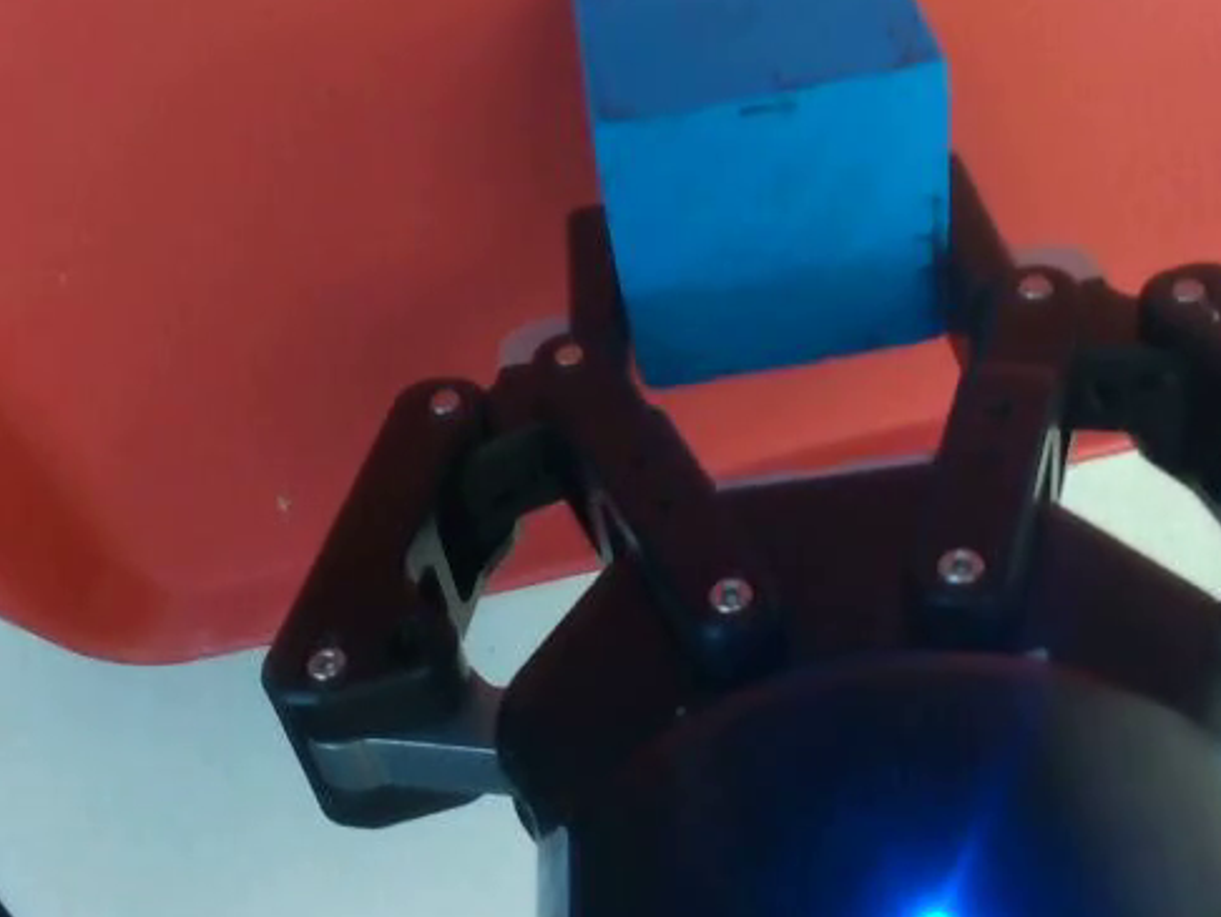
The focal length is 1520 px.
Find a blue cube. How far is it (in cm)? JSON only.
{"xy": [757, 134], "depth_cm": 19.5}
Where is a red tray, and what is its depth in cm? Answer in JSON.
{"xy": [129, 202], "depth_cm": 30.0}
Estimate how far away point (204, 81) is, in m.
0.284
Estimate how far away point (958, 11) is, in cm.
27.0
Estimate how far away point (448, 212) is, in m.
0.300
